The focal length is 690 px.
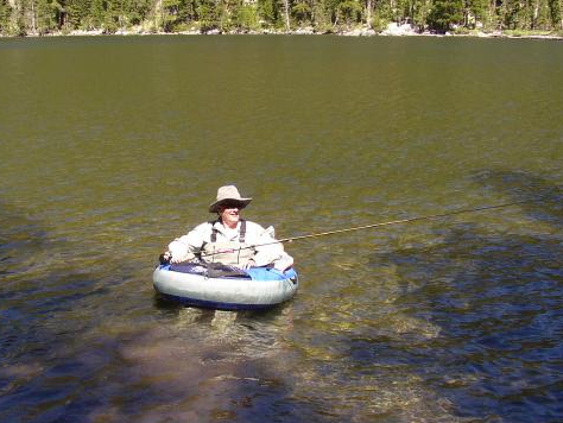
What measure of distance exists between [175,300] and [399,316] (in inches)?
165

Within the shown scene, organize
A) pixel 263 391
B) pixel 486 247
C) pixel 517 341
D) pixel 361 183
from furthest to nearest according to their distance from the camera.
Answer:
1. pixel 361 183
2. pixel 486 247
3. pixel 517 341
4. pixel 263 391

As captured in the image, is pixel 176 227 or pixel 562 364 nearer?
pixel 562 364

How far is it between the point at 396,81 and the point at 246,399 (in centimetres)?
4903

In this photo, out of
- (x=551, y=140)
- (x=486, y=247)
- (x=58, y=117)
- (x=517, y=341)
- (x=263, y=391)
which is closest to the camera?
(x=263, y=391)

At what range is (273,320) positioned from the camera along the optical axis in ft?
41.3

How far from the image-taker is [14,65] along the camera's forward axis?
70499 millimetres

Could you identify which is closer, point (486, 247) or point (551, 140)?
point (486, 247)

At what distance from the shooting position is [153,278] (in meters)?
12.7

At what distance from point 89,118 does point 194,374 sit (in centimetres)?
2917

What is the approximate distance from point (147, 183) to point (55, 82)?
117ft

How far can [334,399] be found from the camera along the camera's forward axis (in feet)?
32.1

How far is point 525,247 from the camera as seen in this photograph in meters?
16.9

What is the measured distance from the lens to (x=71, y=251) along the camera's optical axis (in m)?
16.0

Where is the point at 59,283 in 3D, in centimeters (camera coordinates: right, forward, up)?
(-460, 1395, -149)

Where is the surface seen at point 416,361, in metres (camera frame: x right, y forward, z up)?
(2.16, 11.11, -2.42)

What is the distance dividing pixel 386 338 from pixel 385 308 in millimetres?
1348

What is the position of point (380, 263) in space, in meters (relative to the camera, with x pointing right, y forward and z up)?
(2.25, 15.85, -1.19)

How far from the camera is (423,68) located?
67363 mm

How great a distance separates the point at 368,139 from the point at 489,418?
2321cm

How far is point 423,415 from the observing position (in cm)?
946

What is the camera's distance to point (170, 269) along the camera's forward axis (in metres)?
12.6

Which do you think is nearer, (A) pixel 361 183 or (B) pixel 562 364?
(B) pixel 562 364
